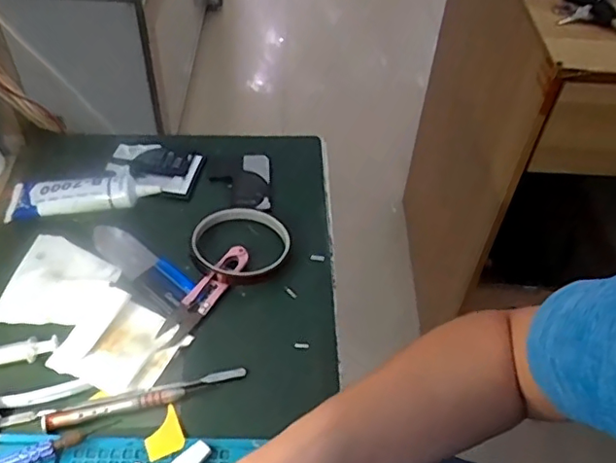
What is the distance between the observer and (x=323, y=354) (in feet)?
1.434

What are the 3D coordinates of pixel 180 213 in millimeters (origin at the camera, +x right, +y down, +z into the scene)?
(-117, -16, 531)

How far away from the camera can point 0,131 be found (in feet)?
1.848

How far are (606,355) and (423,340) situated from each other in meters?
0.120

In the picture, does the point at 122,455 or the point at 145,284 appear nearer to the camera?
the point at 122,455

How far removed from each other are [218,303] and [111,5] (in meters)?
0.879

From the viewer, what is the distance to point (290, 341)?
44.4 centimetres

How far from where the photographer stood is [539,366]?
36.6 centimetres

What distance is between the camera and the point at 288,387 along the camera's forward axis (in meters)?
0.418

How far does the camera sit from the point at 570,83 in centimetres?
66.4

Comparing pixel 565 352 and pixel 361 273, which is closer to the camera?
pixel 565 352

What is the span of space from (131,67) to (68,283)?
0.848 m

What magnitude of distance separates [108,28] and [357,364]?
1.080 metres

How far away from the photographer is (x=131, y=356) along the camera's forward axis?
1.386ft

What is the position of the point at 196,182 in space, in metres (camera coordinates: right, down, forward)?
(-0.107, -0.047, 0.557)

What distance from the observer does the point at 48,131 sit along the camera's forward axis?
1.977 ft

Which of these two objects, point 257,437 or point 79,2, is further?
point 79,2

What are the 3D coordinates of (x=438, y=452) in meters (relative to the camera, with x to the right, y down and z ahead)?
(0.086, 0.146, 0.383)

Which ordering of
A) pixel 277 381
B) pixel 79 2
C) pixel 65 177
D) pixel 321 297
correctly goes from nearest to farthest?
pixel 277 381 → pixel 321 297 → pixel 65 177 → pixel 79 2

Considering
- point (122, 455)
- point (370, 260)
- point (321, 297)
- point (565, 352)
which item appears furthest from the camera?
point (370, 260)

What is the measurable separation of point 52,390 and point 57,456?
5.1 cm

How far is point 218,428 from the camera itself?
39.6 cm

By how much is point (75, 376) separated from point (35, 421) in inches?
1.46
